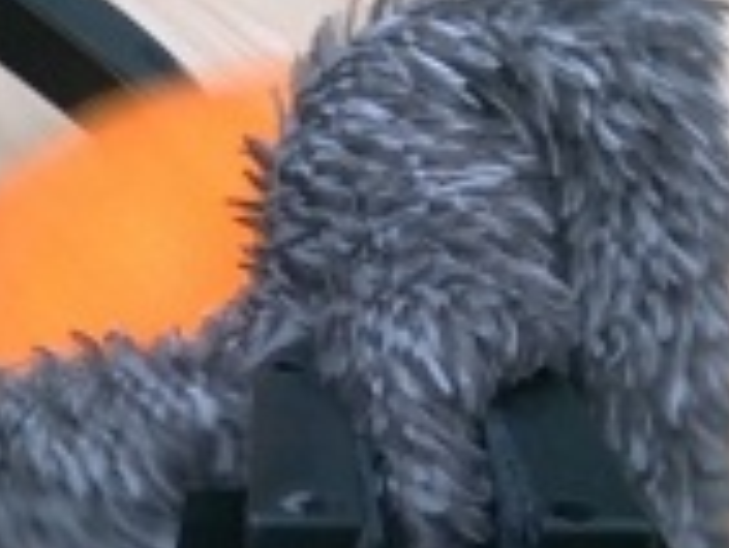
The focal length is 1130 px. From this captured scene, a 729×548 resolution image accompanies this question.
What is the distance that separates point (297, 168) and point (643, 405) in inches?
1.36

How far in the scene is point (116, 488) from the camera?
90 mm

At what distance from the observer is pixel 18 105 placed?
0.325m

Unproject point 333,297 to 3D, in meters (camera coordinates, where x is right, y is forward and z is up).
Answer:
(-0.003, 0.092, -0.002)

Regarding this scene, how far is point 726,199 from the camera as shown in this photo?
3.72 inches

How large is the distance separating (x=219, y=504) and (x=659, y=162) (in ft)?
0.147

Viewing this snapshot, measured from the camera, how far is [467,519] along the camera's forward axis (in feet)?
0.267

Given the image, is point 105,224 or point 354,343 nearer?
point 354,343

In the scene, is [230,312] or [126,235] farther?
[126,235]

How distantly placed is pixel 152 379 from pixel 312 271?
0.055ft

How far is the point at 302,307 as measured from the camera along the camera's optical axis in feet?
0.306

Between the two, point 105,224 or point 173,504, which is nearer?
point 173,504

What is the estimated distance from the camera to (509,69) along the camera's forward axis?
0.095 m

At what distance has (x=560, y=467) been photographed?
0.078 m

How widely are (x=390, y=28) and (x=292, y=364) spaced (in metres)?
0.030

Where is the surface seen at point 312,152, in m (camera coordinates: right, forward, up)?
(-0.005, 0.095, 0.010)

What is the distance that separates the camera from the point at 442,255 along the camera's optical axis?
9.0 centimetres

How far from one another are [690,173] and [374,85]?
0.027 meters

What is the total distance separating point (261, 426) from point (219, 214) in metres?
0.054

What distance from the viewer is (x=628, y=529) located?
72 millimetres

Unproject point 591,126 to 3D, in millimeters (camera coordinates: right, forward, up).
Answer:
(18, 94, 12)
